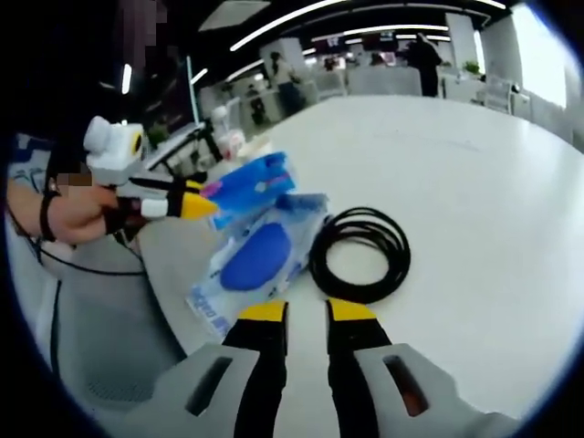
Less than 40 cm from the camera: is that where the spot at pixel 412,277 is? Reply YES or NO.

YES

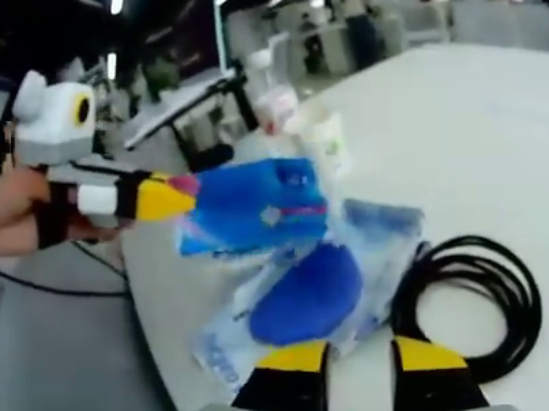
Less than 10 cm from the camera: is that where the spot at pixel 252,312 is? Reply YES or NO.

NO

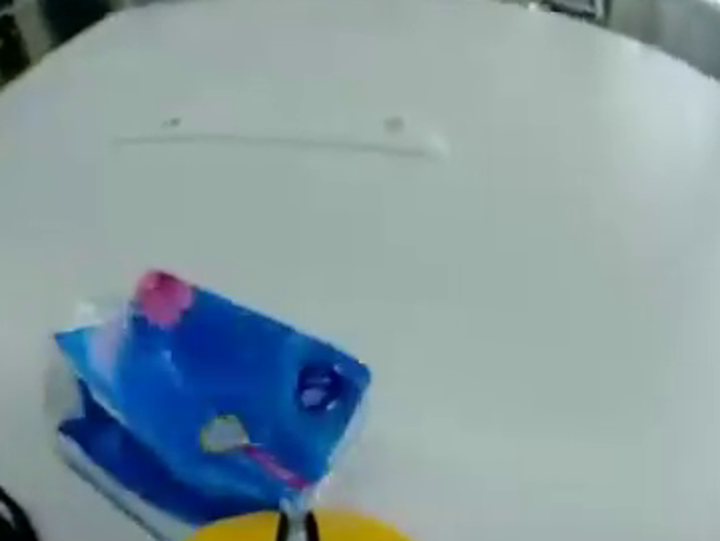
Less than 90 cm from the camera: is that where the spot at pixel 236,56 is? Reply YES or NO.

YES

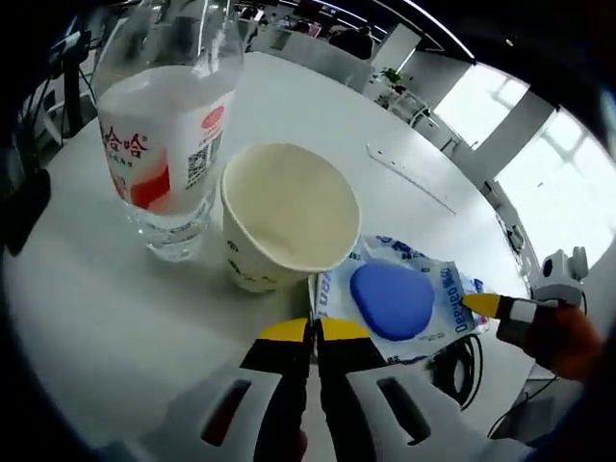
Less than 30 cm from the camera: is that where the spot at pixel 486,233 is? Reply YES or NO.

NO

